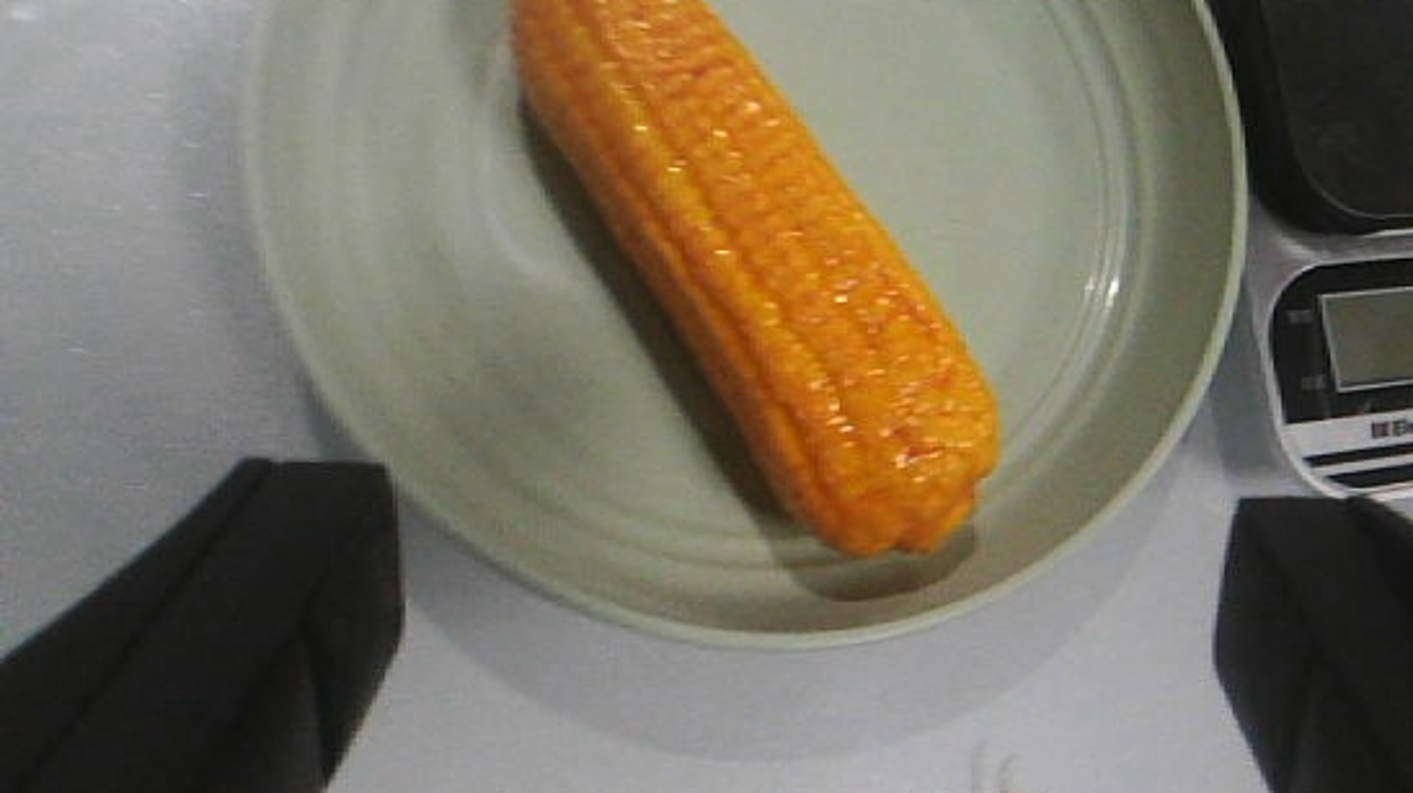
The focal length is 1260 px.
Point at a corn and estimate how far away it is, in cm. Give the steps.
Position in the image: (853, 386)
Endpoints: (654, 289), (836, 172)
Span in pixels = √((836 - 654)² + (289 - 172)²) = 216 px
Physical span ≈ 3.9 cm
Depth = focal length × physical span / span in pixels = 1260 × 3.9 / 216 = 22.8 cm
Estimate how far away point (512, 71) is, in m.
0.251
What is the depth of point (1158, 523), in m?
0.277
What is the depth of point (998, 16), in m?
0.287
